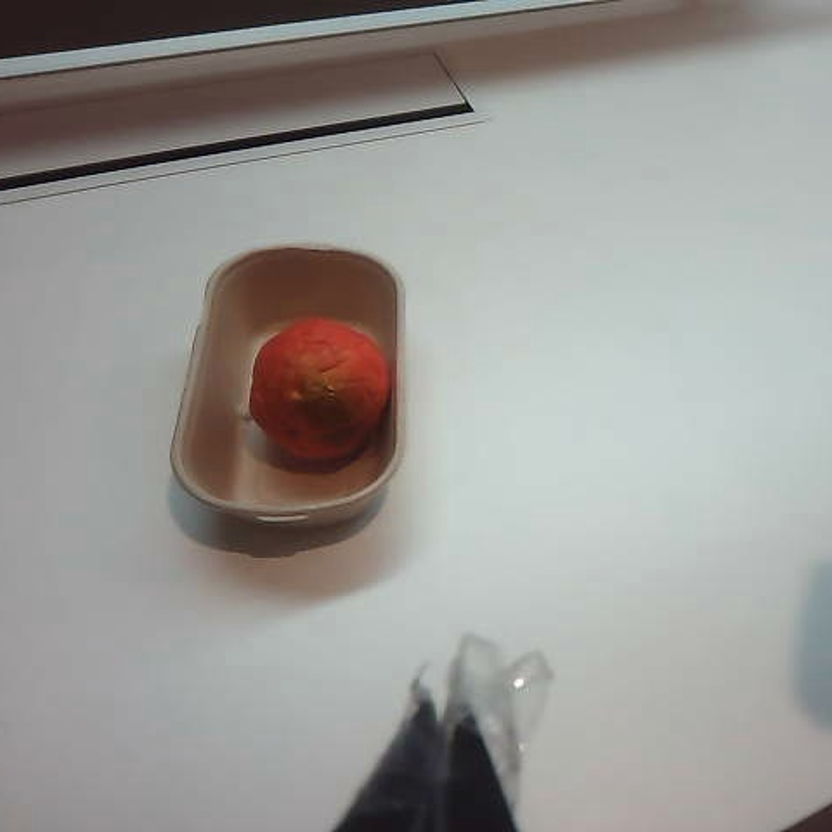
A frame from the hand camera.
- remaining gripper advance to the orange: 29.1 cm.
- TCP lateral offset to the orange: Left 9.4 cm.
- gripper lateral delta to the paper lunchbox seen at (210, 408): Left 16.0 cm.
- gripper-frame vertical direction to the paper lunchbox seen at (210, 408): Down.
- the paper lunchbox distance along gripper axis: 31.1 cm.
